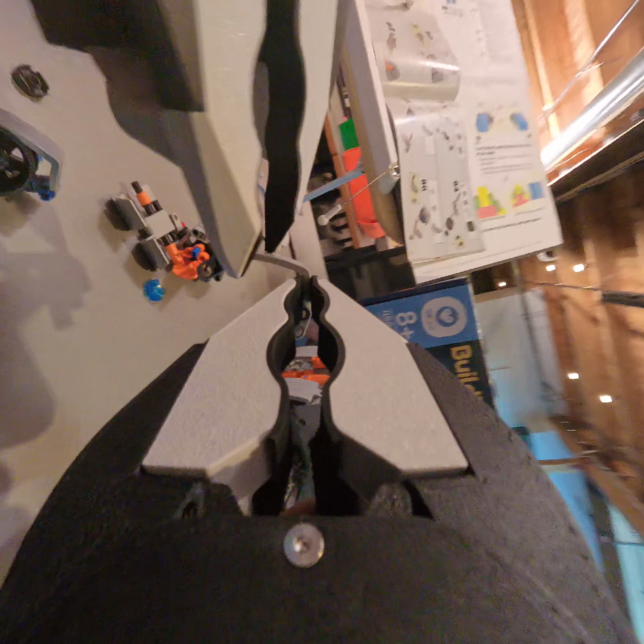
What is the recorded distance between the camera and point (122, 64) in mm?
90

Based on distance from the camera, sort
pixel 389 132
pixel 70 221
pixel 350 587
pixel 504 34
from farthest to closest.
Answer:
pixel 504 34, pixel 389 132, pixel 70 221, pixel 350 587

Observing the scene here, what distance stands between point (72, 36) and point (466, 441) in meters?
0.136

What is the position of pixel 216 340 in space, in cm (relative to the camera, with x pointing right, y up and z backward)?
(-3.0, -0.5, -9.4)

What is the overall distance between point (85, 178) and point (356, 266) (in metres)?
1.417

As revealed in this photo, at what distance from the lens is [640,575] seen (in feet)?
17.588

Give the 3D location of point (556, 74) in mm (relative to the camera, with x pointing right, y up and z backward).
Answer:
(3064, 3278, -4490)

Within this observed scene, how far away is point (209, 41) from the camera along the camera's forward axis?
7.6 centimetres

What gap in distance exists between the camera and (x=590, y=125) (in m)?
3.246

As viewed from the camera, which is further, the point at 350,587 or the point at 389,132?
the point at 389,132

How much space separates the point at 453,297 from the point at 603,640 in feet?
1.109

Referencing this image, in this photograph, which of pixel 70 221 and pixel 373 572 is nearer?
pixel 373 572

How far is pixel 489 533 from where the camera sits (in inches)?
2.24

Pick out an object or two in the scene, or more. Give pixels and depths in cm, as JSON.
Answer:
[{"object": "small brick subassembly", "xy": [166, 231], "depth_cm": 24.4}]

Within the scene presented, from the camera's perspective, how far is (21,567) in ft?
0.163

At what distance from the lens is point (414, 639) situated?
0.043m

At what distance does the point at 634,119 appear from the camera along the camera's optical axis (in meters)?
3.021
